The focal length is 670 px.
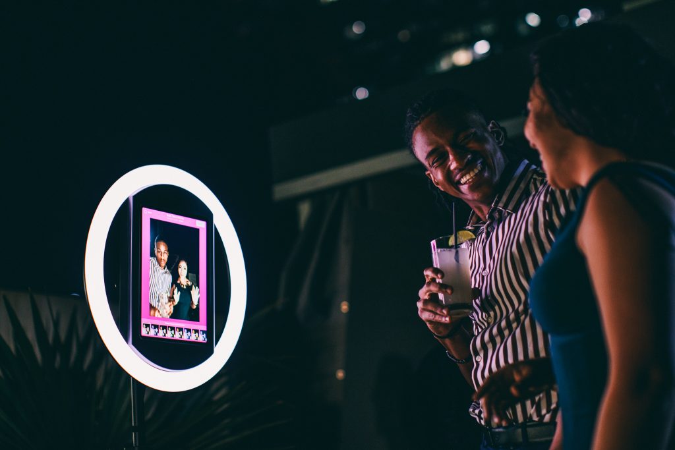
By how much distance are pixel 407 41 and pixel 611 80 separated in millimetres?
4086

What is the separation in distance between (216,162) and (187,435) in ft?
4.40

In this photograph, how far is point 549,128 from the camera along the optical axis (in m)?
0.97

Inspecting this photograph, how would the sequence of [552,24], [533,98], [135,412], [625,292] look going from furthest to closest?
1. [552,24]
2. [135,412]
3. [533,98]
4. [625,292]

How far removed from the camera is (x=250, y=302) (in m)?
3.23

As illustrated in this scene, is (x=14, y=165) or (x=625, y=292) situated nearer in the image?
(x=625, y=292)

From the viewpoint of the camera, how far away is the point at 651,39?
9.27 ft

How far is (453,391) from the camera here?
226 centimetres

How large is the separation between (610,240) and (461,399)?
1517 mm

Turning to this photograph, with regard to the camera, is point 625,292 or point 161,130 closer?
point 625,292

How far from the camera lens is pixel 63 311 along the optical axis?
2389 mm

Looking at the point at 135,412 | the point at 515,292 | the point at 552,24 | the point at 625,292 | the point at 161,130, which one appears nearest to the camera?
the point at 625,292

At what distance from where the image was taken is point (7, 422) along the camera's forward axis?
1.81 m

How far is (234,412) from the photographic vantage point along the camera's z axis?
95.2 inches

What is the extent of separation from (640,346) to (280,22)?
3.58 meters

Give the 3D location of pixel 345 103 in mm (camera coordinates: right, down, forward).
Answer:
(43, -635, 3527)

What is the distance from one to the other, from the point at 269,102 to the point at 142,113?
1080 millimetres

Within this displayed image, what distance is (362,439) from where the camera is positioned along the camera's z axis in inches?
119

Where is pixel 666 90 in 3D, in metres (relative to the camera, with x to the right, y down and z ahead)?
(0.47, -0.19, 0.96)

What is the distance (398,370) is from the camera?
3.19 metres

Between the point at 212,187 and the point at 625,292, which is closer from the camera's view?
the point at 625,292

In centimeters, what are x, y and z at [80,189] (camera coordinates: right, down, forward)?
(-92, -13, 242)

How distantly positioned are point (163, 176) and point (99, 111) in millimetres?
897
